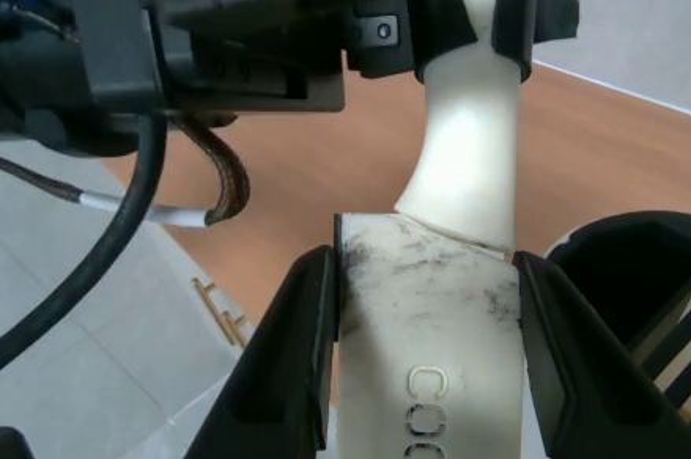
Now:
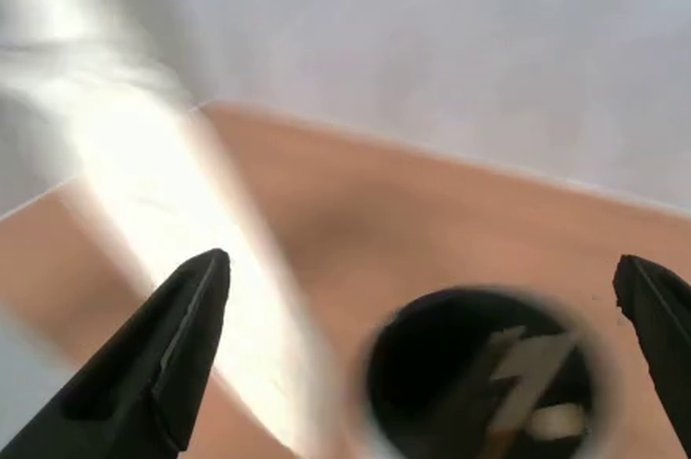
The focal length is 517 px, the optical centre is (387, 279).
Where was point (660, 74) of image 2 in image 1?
out of view
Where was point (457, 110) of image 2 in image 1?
[630, 26]
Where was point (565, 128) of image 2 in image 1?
out of view
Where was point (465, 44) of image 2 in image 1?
out of view
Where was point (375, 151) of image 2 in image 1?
hidden
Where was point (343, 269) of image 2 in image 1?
hidden
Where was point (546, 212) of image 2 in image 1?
out of view
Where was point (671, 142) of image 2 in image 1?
out of view
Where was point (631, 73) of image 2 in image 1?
out of view
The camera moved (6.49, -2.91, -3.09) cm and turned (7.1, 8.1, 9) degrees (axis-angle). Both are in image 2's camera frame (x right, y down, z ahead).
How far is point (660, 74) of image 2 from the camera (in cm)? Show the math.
In image 1: out of view, so can't triangulate
Estimated depth ≈ 58.3 cm
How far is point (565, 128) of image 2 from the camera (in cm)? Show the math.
In image 1: out of view, so can't triangulate
Estimated depth ≈ 69.5 cm
